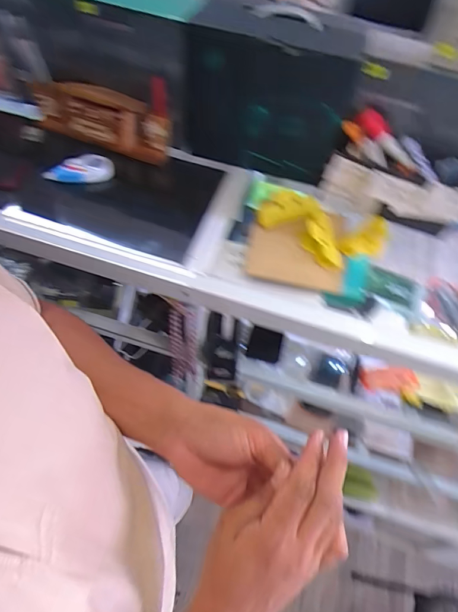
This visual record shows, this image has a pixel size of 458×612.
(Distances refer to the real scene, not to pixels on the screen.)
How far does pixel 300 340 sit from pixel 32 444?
811 mm

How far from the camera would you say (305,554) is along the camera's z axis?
0.295 meters

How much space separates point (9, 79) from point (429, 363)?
2.525 feet

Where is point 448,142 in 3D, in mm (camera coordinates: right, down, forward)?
(321, -239, 594)

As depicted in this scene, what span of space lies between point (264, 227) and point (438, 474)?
29.97 inches

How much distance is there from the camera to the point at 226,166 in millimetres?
672

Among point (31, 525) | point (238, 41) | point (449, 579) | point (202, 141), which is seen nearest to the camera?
point (31, 525)

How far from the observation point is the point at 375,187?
59.0cm

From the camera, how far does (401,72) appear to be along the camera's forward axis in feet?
1.686

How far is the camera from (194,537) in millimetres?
1317

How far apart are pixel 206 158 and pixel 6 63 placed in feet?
1.142

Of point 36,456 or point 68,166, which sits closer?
point 36,456

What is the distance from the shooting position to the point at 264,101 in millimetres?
561

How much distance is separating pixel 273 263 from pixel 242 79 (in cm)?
25.0

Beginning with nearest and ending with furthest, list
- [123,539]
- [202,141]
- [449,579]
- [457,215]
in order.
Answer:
[123,539] < [457,215] < [202,141] < [449,579]

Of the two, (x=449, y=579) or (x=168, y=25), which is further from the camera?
(x=449, y=579)

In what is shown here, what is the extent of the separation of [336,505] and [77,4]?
0.655 m

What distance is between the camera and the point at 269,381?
744 millimetres

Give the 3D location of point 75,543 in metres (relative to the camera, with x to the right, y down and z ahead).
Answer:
(-0.094, 0.145, 0.249)

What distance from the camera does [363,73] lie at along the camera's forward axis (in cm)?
51.6

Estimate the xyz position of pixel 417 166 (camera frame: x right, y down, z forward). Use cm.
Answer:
(25.7, -18.9, 55.1)

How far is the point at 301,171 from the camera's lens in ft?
2.108
